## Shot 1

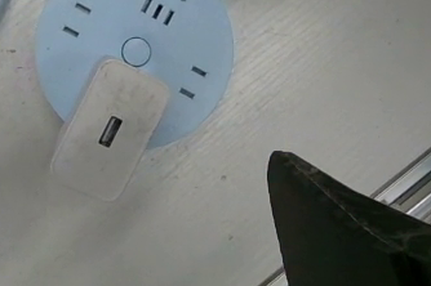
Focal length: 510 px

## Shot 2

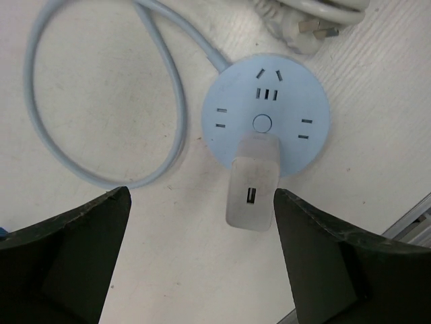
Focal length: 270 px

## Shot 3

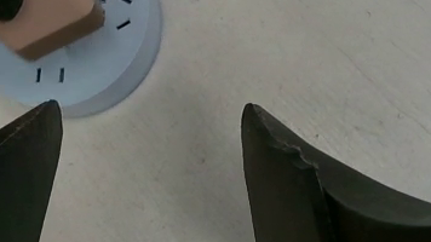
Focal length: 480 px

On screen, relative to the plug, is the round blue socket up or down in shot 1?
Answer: Up
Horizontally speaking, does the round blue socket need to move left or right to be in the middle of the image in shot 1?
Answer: Right
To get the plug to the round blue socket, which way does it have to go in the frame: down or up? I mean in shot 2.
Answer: Up
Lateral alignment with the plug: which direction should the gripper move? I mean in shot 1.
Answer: Left
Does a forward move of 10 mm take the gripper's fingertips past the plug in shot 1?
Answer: No
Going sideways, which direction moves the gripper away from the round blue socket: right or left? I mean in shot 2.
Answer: Left
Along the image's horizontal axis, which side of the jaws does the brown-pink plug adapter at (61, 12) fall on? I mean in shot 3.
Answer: Left
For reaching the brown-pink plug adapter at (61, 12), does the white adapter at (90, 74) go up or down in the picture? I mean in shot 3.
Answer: Up
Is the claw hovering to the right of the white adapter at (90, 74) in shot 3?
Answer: Yes
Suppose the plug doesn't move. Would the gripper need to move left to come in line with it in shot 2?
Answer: No
